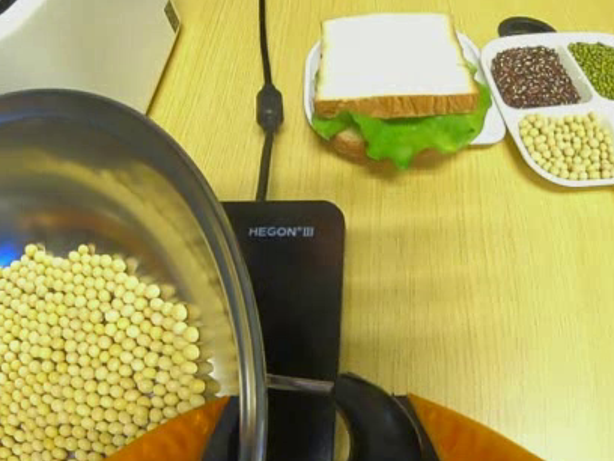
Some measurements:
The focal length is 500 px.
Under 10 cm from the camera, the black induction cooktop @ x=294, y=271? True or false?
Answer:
false
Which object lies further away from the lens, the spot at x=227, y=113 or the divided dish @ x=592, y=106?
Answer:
the spot at x=227, y=113
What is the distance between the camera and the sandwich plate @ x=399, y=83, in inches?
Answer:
11.3 in
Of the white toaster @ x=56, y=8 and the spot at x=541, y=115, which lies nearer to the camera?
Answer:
the white toaster @ x=56, y=8
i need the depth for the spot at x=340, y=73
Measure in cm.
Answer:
30.8 cm
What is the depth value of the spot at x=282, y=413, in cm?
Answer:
20.5 cm
